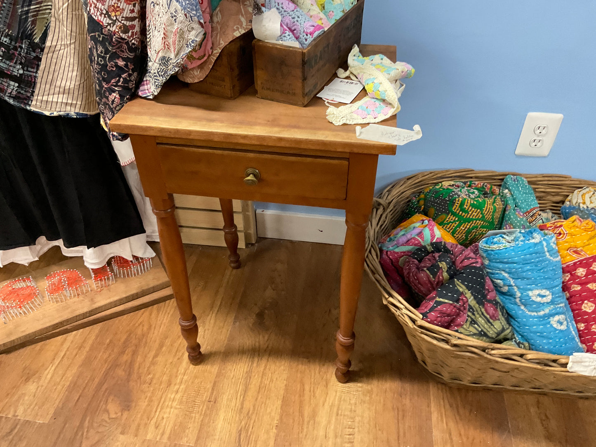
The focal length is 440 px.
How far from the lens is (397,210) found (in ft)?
4.09

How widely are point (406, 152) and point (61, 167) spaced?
3.01ft

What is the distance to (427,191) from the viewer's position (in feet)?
4.01

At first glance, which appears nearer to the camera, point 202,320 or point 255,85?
point 255,85

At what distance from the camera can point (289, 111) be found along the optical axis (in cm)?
77

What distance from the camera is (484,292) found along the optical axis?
3.11 ft

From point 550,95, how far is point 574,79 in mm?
59

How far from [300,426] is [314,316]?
0.31m

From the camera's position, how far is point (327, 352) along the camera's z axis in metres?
1.14

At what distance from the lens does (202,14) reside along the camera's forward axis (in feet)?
2.35

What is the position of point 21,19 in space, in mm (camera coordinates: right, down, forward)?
(-527, -390, 846)

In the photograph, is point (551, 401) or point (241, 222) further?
point (241, 222)

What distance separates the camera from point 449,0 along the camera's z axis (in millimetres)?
1013

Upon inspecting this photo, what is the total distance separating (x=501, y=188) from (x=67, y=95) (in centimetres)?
111

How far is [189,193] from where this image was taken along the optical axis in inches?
32.8

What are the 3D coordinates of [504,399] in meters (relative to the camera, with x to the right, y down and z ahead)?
(0.49, 0.41, 1.04)

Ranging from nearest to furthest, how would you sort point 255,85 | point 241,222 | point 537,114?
1. point 255,85
2. point 537,114
3. point 241,222

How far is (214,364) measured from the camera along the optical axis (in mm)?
1118

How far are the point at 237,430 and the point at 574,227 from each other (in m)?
0.91

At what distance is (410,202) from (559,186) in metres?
0.41

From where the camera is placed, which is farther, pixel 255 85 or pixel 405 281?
pixel 405 281

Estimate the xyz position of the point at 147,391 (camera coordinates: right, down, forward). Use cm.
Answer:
(-36, 40, 106)

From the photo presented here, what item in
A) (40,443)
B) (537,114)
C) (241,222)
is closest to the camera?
(40,443)
